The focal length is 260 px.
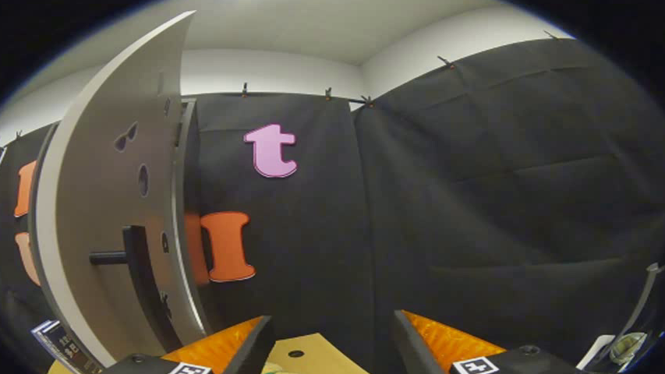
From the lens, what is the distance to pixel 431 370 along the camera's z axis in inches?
2.80

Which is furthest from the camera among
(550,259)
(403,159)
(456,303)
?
(403,159)

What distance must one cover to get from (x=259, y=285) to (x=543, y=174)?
1122mm

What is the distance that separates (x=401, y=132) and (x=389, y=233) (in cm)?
51.7

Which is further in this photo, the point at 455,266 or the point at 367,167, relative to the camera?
the point at 367,167

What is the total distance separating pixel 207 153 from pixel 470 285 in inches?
45.36

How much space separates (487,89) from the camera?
75.9 centimetres

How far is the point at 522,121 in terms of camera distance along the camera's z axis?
0.659m

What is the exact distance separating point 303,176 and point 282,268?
442mm

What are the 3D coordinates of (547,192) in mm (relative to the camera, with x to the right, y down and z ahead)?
(668, -25, 590)

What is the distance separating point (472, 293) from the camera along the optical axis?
2.375ft

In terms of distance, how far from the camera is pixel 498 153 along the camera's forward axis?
73.3 cm

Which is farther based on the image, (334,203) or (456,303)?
(334,203)

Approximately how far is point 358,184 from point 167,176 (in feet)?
2.807

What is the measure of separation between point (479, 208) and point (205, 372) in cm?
91.4

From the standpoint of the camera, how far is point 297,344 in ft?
2.847

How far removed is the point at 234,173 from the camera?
3.151ft

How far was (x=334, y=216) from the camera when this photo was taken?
1.071 m

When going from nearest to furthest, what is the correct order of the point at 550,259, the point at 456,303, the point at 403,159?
1. the point at 550,259
2. the point at 456,303
3. the point at 403,159

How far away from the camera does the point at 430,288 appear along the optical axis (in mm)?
856

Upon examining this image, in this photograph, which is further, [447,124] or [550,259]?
[447,124]

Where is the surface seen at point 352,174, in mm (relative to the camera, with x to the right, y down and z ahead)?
(91, -69, 1153)

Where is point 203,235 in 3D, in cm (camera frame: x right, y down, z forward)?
(-48.4, 19.1, 85.6)
